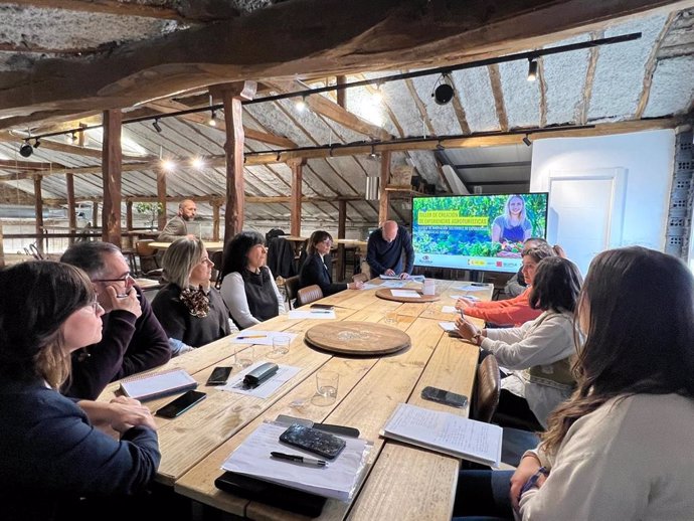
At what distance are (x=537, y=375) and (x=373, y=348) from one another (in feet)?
2.65

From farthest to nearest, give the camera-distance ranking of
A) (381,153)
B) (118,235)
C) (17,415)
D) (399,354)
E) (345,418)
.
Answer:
1. (381,153)
2. (118,235)
3. (399,354)
4. (345,418)
5. (17,415)

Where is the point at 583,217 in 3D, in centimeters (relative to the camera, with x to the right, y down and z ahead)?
(313, -56, 491)

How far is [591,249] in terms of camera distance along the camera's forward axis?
4.87 meters

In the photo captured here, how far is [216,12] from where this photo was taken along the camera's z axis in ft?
6.49

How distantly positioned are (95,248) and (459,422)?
1.50 metres

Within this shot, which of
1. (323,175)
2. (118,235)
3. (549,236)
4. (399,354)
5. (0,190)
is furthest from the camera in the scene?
(0,190)

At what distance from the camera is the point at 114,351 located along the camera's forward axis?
52.6 inches

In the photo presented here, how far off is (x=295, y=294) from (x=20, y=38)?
2.56 m

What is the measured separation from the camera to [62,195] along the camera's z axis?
13852mm

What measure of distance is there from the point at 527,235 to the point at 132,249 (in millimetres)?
6483

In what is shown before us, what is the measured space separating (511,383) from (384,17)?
1.92 meters

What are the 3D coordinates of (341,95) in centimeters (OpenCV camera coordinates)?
(-8, -235, 527)

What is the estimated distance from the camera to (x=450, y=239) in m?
5.47

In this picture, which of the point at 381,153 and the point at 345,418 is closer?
the point at 345,418

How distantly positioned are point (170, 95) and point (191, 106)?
2.72m

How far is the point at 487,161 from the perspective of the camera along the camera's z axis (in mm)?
6996

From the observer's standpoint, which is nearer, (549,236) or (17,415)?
(17,415)

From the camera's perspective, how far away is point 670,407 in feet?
2.50

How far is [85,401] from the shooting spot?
108cm

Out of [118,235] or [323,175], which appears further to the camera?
[323,175]

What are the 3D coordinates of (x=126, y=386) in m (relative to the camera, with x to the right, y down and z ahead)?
(-0.77, 0.44, 1.29)

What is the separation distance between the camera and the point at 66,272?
0.92 meters
